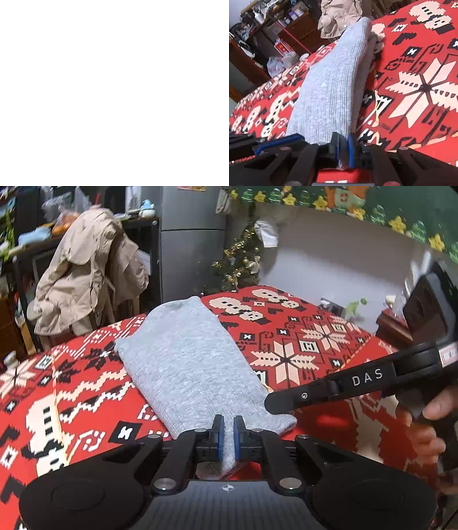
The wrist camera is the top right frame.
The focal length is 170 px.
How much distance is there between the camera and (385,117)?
15.0 cm

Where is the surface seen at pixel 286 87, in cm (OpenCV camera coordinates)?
(-13.0, -1.3, 36.6)

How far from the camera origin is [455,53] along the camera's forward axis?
14.0cm

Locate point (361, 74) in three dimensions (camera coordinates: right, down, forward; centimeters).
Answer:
(2.0, -2.1, 18.6)

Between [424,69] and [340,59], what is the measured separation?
92mm

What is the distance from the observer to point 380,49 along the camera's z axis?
0.229m

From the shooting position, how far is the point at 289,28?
63.27 inches

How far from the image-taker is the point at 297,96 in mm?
301

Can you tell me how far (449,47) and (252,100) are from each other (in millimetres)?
554

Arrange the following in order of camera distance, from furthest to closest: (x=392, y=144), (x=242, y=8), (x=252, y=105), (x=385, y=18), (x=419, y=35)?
(x=242, y=8), (x=252, y=105), (x=385, y=18), (x=419, y=35), (x=392, y=144)

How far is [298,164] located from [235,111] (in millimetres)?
661

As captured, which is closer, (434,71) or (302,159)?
(302,159)

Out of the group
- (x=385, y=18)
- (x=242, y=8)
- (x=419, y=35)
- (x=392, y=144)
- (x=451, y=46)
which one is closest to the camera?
(x=392, y=144)

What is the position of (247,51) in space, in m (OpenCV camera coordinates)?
(-1.303, -0.569, 1.968)

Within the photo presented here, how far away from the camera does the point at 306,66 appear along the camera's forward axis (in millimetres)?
369

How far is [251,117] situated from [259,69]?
188.4 centimetres

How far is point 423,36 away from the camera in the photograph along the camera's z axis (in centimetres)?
18.8

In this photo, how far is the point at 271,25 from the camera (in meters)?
1.628

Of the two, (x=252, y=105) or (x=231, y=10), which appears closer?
(x=252, y=105)

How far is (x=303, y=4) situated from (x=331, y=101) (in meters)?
1.648

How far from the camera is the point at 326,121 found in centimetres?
15.5

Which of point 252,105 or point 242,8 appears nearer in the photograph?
point 252,105
